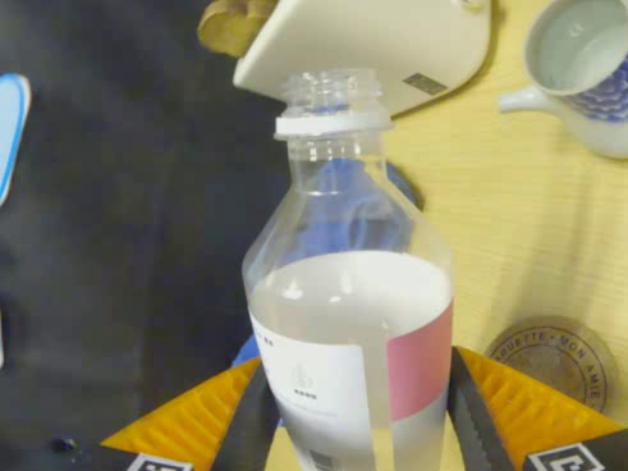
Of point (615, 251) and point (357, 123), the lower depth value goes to point (357, 123).
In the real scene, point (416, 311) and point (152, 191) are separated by 36.2 cm, point to point.
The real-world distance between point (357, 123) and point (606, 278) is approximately 14.7 cm.
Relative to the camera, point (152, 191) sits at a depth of 39.6 cm.
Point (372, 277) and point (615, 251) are 13.5 cm apart.
